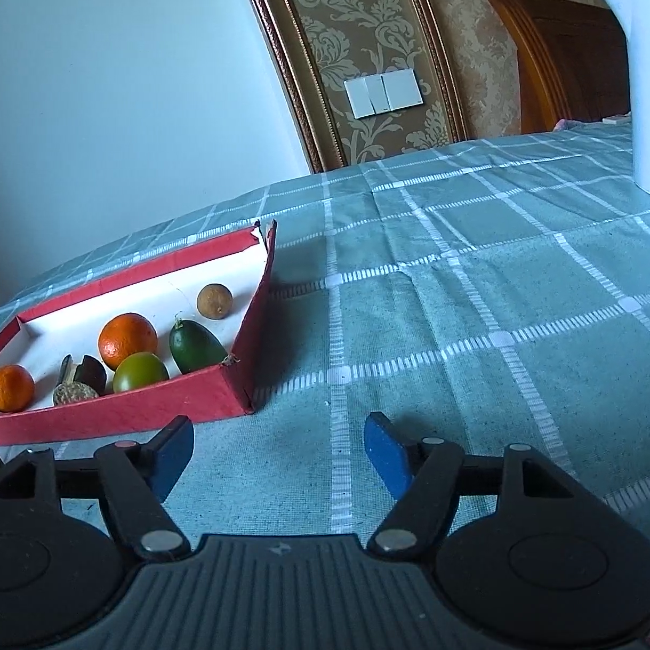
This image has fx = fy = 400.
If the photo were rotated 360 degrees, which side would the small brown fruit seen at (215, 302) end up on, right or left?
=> Left.
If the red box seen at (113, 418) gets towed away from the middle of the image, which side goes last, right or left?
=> Right.
